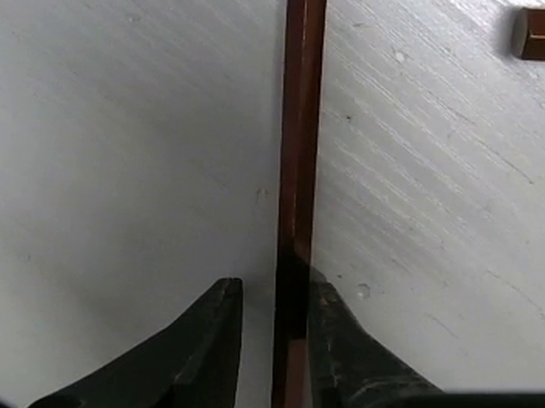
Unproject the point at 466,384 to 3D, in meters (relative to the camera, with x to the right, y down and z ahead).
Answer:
(0.051, 0.047, 0.154)

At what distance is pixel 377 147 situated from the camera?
0.445ft

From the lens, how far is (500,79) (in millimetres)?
128

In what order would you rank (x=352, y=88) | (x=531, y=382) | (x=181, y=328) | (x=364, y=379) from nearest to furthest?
(x=364, y=379) → (x=181, y=328) → (x=352, y=88) → (x=531, y=382)

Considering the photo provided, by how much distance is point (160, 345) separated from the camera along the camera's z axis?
10.1 cm

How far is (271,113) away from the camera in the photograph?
0.136m

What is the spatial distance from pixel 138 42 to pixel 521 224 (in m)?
0.095

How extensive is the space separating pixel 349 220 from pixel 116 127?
0.188 feet

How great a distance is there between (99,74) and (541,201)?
0.103 meters

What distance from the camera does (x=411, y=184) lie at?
138 millimetres

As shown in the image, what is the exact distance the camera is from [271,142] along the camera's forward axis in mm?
138

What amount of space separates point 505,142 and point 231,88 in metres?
0.061

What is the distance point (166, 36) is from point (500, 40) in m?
0.070

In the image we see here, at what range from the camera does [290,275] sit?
5.81 inches

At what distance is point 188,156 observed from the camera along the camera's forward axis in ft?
0.462

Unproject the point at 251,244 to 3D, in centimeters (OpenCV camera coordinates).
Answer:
(-0.5, 1.0, 14.7)

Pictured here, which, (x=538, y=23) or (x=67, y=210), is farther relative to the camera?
(x=67, y=210)

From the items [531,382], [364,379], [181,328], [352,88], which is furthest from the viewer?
[531,382]

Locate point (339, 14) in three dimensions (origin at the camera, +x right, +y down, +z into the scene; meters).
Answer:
(0.014, -0.039, 0.127)

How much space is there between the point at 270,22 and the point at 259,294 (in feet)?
0.212

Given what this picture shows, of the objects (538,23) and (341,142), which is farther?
(341,142)

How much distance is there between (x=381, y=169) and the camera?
0.450ft
